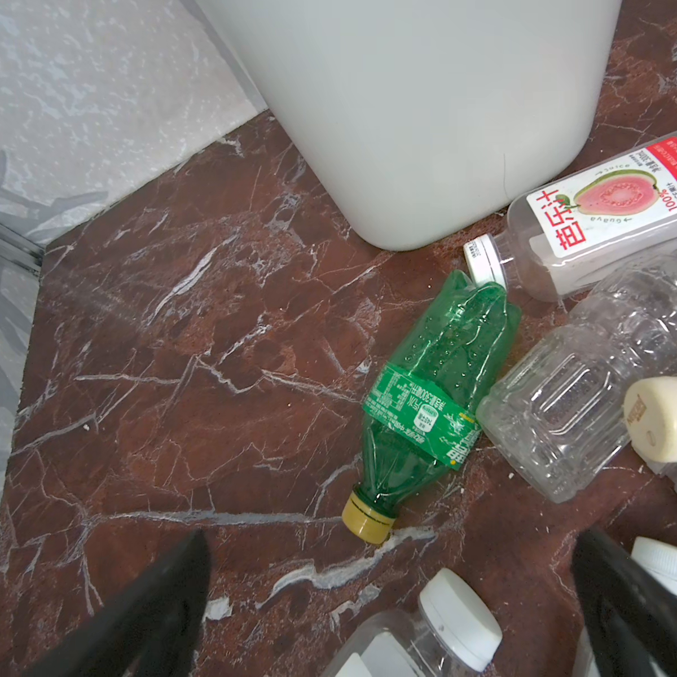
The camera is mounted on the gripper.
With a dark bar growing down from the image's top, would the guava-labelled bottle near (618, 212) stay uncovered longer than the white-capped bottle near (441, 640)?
No.
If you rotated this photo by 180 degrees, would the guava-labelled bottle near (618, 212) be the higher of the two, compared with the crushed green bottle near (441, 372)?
No.
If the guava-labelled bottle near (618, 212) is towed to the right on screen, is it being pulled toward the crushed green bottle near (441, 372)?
No.
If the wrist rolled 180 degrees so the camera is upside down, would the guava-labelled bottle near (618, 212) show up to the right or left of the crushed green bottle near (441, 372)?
Left.
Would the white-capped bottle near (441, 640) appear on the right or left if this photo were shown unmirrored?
Right.
